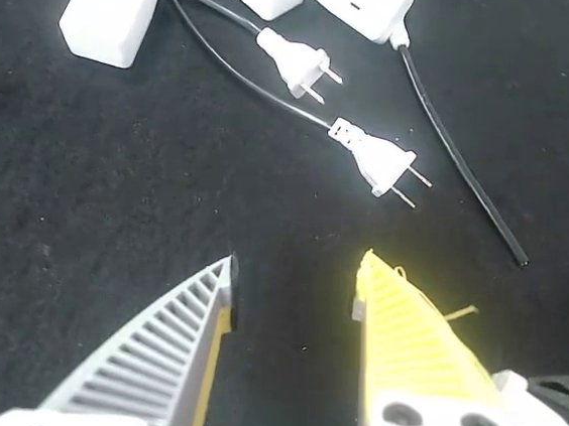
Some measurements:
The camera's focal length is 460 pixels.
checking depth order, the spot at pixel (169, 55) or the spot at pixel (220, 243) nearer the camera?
spot at pixel (220, 243)
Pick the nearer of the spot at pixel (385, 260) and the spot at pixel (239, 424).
spot at pixel (239, 424)
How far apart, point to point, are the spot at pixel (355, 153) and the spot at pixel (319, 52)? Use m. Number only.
0.051
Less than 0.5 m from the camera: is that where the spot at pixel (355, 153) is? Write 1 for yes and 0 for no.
1
